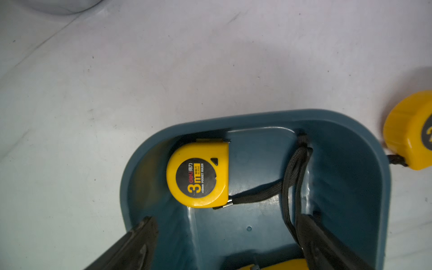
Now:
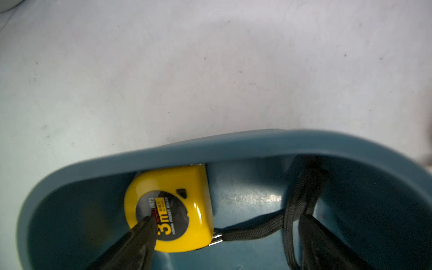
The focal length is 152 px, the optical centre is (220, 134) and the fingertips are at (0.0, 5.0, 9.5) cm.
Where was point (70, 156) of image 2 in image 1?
[111, 136]
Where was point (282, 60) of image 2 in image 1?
[288, 71]
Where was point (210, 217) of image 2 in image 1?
[230, 182]
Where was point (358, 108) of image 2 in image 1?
[335, 107]
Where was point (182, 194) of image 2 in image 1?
[215, 162]
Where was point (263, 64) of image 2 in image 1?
[274, 72]
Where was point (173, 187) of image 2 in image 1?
[209, 156]
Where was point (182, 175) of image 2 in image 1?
[216, 148]
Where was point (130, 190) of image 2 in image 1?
[175, 158]
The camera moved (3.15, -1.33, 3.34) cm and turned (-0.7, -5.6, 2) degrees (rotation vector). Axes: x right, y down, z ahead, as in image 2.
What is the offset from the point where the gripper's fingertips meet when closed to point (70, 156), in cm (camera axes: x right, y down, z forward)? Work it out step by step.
Match in image 1: (111, 136)
Lens distortion: small
Without the rotation = (111, 136) rotated by (0.7, 5.6, -2) degrees = (132, 137)
Parallax in x = 132 − 70 = 62 px
Pixels from centre = 132 − 220 = -88 px
Depth = (focal length × move right − pixels from centre × move ahead) ÷ parallax = (152 × 3.15 − (-88) × 3.34) ÷ 62 = (478.8 − (-293.92)) ÷ 62 = 772.72 ÷ 62 = 12.5 cm
Right of the camera = (x − centre x) × depth ÷ focal length = (70 − 220) × 12.5 ÷ 152 = -12.3 cm
Down from the camera = (y − centre y) × depth ÷ focal length = (156 − 134) × 12.5 ÷ 152 = 1.8 cm
Offset = (right, down, depth) − fingertips = (-12.3, 1.8, 12.5) − (0.0, 5.0, 9.5) = (-12.3, -3.2, 3.0) cm
Between the fingers? no
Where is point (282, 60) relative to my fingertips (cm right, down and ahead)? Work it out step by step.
Match in image 1: (288, 71)
Lens distortion: small
Without the rotation = (288, 71) rotated by (0.7, 5.6, -2) degrees = (305, 63)
Parallax in x = 305 − 282 = 23 px
Pixels from centre = 305 − 220 = 85 px
Depth = (focal length × move right − pixels from centre × move ahead) ÷ parallax = (152 × 3.15 − 85 × 3.34) ÷ 23 = (478.8 − 283.9) ÷ 23 = 194.9 ÷ 23 = 8.5 cm
Right of the camera ≈ 3.5 cm
Down from the camera ≈ -3.9 cm
Offset = (right, down, depth) − fingertips = (3.5, -3.9, 8.5) − (0.0, 5.0, 9.5) = (3.5, -8.9, -1.0) cm
Between the fingers? no
